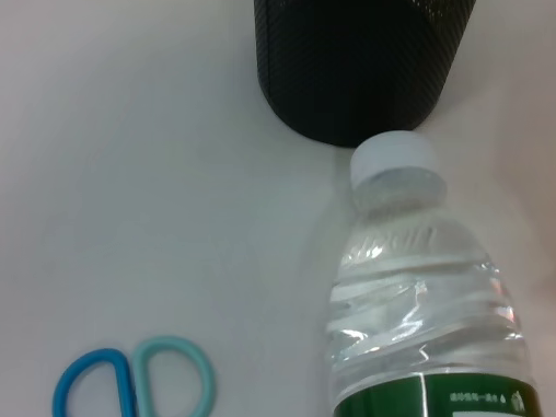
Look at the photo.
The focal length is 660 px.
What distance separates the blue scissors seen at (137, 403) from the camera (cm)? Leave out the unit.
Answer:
22.0
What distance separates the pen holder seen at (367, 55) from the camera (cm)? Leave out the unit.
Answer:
21.3
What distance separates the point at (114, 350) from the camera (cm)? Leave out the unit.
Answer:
22.7
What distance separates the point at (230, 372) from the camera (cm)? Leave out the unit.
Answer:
22.6
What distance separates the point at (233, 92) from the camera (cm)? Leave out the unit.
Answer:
27.6
